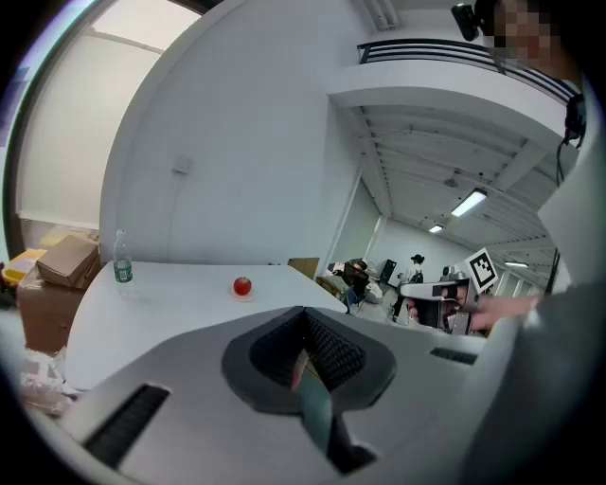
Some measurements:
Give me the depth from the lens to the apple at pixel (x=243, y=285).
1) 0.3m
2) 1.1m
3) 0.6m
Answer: 3)
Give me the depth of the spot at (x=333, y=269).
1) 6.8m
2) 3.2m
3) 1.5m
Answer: 2)
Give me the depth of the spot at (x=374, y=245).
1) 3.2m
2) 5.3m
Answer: 2)
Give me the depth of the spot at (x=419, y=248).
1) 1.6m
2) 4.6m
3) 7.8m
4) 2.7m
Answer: 2)
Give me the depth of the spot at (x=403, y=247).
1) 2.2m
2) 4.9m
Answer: 2)
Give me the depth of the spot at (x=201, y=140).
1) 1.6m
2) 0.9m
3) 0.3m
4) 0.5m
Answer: 4)
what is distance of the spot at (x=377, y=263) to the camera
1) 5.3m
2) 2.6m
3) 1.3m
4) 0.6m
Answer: 1)
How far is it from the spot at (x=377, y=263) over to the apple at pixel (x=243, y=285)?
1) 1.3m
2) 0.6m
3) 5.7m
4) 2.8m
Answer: 3)
